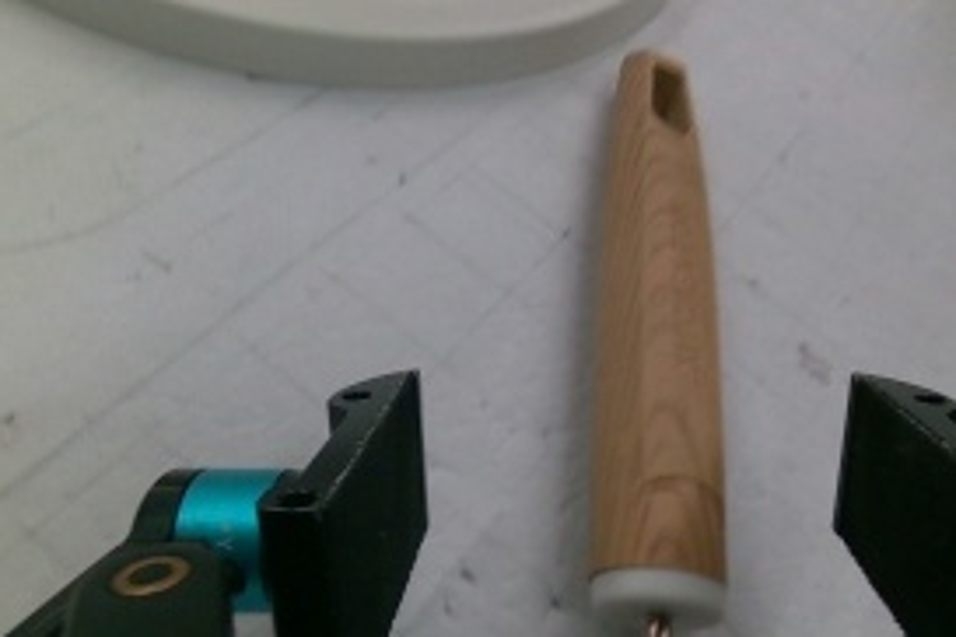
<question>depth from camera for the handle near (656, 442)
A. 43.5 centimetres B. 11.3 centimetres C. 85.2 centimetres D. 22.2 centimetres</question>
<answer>B. 11.3 centimetres</answer>
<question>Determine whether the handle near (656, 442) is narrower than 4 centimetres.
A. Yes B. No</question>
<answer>A. Yes</answer>
